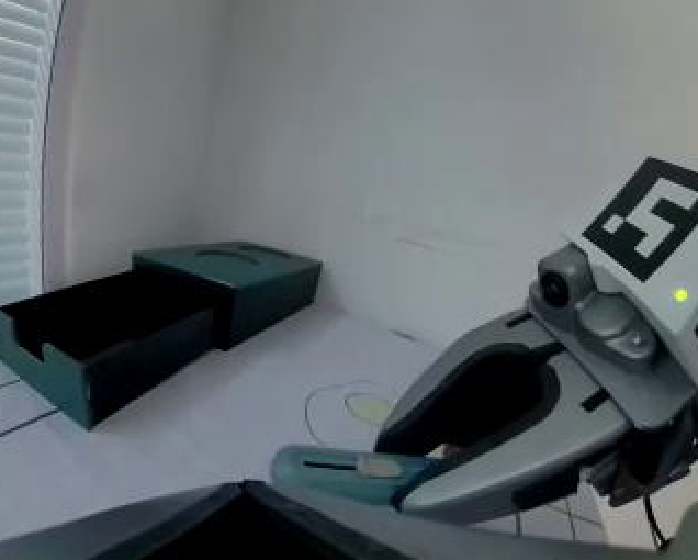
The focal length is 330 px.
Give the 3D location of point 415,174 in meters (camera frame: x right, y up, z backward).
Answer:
(0.094, 0.143, -0.472)

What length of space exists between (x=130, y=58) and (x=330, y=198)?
0.344 m

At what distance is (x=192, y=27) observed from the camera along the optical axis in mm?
424

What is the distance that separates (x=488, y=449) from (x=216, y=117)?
600 mm

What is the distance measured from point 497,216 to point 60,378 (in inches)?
19.73

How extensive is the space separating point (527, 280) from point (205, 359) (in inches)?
16.32

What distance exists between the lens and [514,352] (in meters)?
0.168

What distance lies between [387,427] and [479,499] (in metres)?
0.064

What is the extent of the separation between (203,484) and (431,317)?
394 mm

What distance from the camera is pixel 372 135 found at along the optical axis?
478 millimetres

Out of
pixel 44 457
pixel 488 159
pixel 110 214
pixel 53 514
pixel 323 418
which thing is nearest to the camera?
pixel 53 514

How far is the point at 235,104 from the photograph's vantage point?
0.518m

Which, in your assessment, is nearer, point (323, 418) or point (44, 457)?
point (44, 457)

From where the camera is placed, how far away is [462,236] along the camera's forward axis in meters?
0.467

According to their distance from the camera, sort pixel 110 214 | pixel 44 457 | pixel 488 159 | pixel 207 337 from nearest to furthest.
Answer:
1. pixel 44 457
2. pixel 207 337
3. pixel 110 214
4. pixel 488 159

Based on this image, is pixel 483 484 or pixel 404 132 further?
pixel 404 132

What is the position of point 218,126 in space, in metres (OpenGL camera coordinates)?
(-0.210, 0.276, -0.529)

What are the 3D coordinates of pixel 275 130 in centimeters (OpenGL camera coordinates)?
(-10.5, 24.0, -50.8)

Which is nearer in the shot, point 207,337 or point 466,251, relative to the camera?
point 207,337

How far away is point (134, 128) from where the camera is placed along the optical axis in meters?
0.378

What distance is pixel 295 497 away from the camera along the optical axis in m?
0.086

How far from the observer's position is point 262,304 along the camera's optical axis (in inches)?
13.60

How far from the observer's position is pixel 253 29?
493 mm
